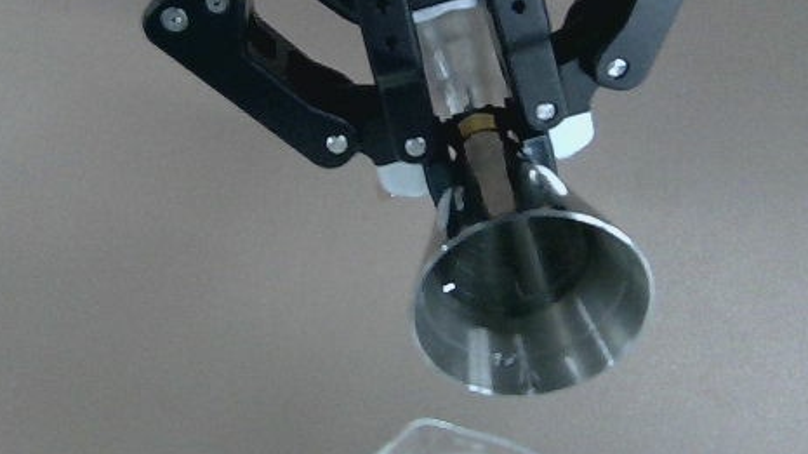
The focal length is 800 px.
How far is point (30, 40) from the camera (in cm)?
35.9
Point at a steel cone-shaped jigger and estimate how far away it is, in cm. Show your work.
Position in the image: (534, 298)
Edge pixels: (453, 376), (577, 198)
Size in the image = sqrt((577 - 453)**2 + (376 - 198)**2) = 217 px
Actual size ~ 4.5 cm
Depth = focal length * actual size / size in the image = 800 * 4.5 / 217 = 16.6 cm
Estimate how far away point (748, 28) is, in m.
0.381
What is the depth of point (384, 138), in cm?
18.7
